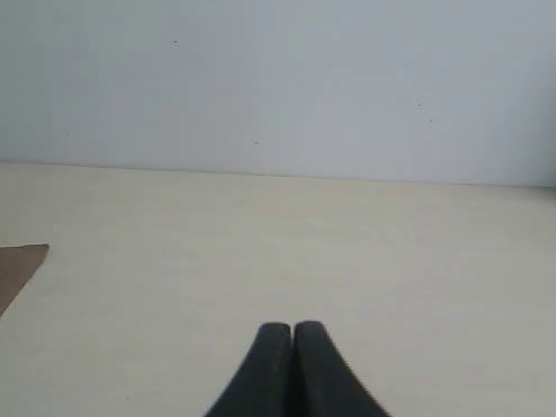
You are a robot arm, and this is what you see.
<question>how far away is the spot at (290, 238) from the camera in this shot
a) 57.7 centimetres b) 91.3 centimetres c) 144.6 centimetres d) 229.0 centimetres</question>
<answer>a</answer>
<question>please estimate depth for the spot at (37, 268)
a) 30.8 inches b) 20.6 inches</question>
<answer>b</answer>
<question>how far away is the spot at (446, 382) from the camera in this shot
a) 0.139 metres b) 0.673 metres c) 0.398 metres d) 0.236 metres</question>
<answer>c</answer>
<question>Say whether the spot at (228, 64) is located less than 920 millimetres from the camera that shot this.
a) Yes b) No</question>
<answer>a</answer>
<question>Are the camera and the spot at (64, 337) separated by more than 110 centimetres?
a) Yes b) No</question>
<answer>b</answer>
